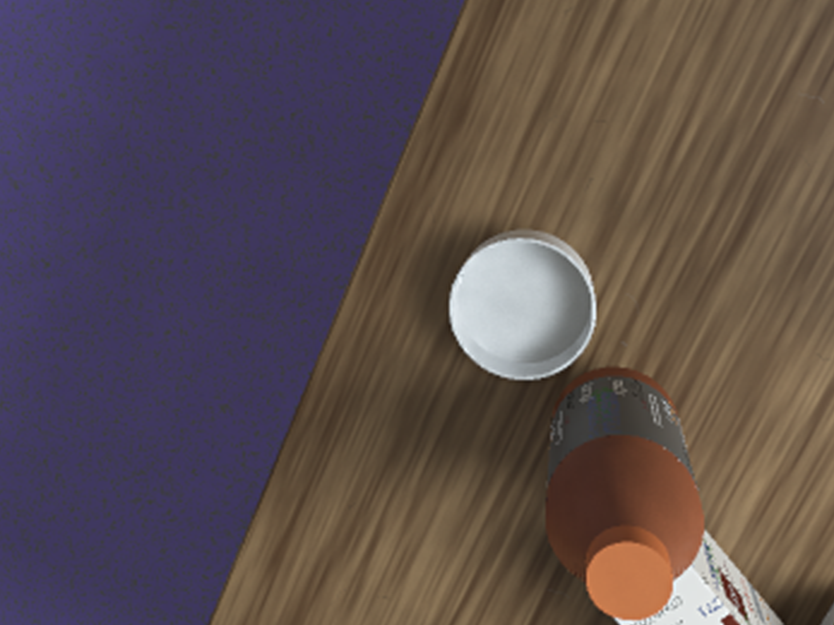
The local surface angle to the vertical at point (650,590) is 90°.
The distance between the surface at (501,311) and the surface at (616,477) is 0.127m.
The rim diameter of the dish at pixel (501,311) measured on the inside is 0.065m.
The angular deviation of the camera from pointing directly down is 17°.
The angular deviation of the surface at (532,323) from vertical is 90°.
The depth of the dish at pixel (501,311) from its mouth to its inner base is 0.020m.
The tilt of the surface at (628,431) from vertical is 0°.
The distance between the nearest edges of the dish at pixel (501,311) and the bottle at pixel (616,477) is 0.014m.
